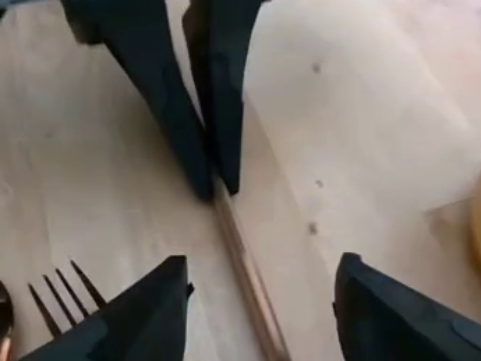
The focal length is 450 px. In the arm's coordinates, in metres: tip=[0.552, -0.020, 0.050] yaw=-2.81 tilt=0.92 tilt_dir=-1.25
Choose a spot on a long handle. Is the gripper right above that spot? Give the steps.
Long handle: pixel (262, 315)
Where the gripper would land: (249, 329)
Error right in the image ~ 0.004 m
Error up in the image ~ 0.004 m
Image right, in the arm's axes = (cos(yaw), sin(yaw)) = (cos(-2.81), sin(-2.81)) = (-0.946, -0.326)
Image up, in the arm's axes = (-sin(yaw), cos(yaw)) = (0.326, -0.946)
Move = error right * image right + error up * image up = 0.004 * (-0.946, -0.326) + 0.004 * (0.326, -0.946) = (-0.002, -0.005) m
Target = tip + move = (0.552, -0.020) + (-0.002, -0.005) = (0.550, -0.025) m
Length of the move = sqrt((-0.002)**2 + (-0.005)**2) = 0.005 m
Lined up (within 0.02 m)? 0.005 < 0.02, so yes
